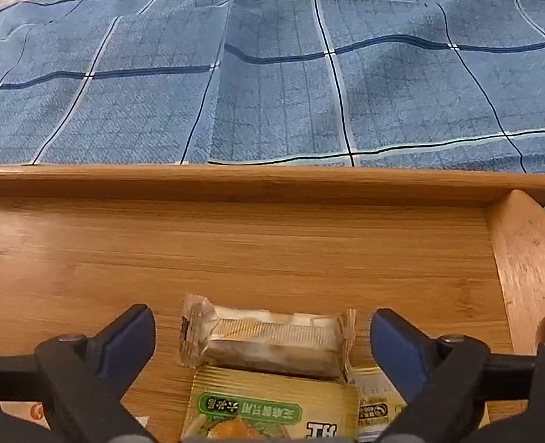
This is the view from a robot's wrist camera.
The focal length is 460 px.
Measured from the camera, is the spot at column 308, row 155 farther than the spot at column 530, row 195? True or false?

true

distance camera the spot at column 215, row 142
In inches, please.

11.0

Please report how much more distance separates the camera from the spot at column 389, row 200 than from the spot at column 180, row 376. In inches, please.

1.9

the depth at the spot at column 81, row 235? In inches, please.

9.2

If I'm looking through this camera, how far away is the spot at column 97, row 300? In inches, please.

8.2

